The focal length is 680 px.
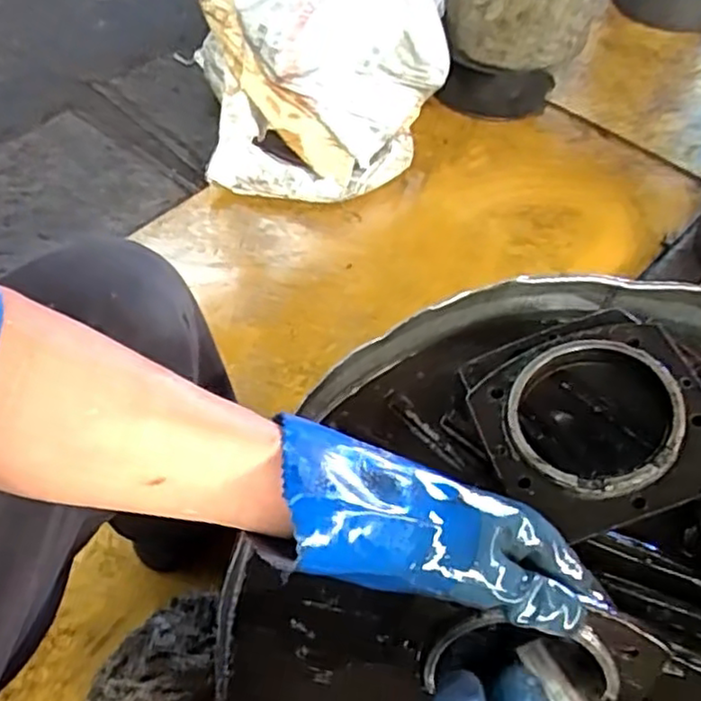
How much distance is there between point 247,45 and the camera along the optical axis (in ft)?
4.148

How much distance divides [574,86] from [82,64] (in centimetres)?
102.4

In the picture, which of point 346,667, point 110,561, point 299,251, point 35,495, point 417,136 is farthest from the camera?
point 417,136

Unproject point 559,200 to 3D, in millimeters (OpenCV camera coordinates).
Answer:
(375, -265, 1283)

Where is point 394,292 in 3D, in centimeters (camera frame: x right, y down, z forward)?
(7.2, -9.3, 115.6)

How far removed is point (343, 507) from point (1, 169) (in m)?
1.217

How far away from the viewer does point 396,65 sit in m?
1.319

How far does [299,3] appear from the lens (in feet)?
4.159

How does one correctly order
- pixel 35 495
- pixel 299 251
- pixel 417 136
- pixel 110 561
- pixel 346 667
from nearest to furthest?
1. pixel 35 495
2. pixel 346 667
3. pixel 110 561
4. pixel 299 251
5. pixel 417 136

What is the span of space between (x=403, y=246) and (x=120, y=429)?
3.055 feet

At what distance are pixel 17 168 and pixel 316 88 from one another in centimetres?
57.2

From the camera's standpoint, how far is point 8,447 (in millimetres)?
332

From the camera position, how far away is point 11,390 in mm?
325

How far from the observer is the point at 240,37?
4.161 ft

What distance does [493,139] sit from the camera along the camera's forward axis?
1.405 m

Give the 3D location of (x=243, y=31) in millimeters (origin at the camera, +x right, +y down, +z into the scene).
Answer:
(-190, -550, 1256)

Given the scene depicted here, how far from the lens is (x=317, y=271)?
119.9cm

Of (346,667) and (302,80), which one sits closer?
(346,667)

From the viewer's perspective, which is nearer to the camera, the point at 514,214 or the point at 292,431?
the point at 292,431

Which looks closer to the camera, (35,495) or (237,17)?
(35,495)

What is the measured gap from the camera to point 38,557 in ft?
1.293

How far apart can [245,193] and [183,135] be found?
212 mm

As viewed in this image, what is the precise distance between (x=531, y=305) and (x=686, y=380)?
0.157 meters
